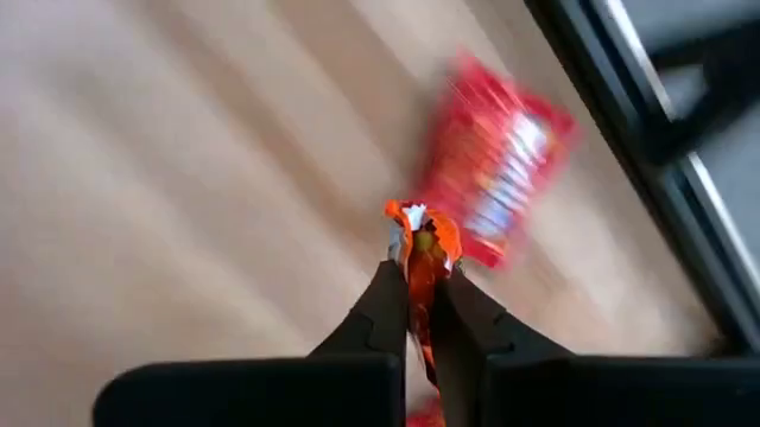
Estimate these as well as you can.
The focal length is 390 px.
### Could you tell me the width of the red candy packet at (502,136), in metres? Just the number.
0.061

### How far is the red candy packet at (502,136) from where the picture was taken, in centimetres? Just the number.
17.5

